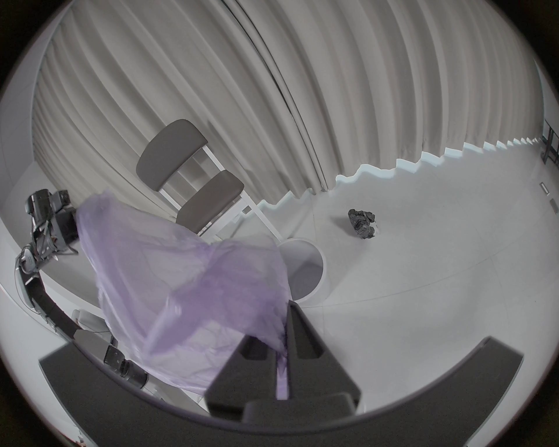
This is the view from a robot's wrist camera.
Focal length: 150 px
need distance point (233, 232) to point (372, 116)
Measure in metres.
=> Close to 1.16 meters.
Compared with point (256, 141), is point (198, 165) closer to the camera?
=> No
How far into the scene is point (372, 116), counting from the camera? Measure in metres.
=> That's 0.58 meters.
Which is nearer in depth, point (233, 232) or point (340, 314)?
=> Looks like point (340, 314).
Depth reading at point (385, 293)? Measure in metres.
=> I'd estimate 0.47 meters.
